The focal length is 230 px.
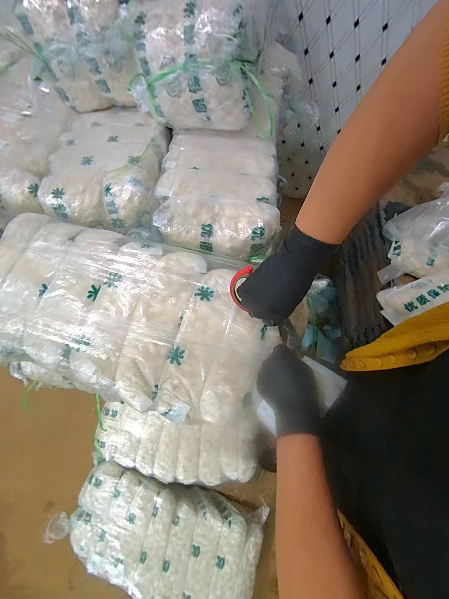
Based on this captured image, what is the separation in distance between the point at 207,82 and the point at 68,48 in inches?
12.12

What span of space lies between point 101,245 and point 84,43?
1.462ft

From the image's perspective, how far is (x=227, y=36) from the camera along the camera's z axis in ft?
1.233

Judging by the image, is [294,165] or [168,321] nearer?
[168,321]

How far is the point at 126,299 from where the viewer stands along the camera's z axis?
0.384m

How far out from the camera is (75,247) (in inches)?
16.20

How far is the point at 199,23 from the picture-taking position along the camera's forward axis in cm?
40.8

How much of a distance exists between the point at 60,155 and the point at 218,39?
419mm

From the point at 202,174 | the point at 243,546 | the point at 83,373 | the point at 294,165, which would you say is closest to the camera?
the point at 83,373

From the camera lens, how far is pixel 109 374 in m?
0.354

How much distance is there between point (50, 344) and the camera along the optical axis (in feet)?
1.177

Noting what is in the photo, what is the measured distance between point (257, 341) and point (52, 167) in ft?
1.988

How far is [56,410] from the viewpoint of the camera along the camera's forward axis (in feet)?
3.342

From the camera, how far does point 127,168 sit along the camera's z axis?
508 mm

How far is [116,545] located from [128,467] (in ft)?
0.687

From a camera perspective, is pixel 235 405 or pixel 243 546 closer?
pixel 235 405

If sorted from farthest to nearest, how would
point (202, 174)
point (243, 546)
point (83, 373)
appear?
point (243, 546) > point (202, 174) > point (83, 373)

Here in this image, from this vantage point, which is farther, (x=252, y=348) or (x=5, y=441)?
(x=5, y=441)

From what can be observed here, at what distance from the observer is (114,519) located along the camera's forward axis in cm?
78.1

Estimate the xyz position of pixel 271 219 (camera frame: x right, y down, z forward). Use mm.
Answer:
(95, -162, 464)

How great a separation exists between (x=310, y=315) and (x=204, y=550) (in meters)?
0.979

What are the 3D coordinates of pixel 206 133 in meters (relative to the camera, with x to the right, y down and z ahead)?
(-0.045, -0.407, 0.559)

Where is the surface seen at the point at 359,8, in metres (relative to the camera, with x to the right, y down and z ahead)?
(0.542, -1.165, 0.914)
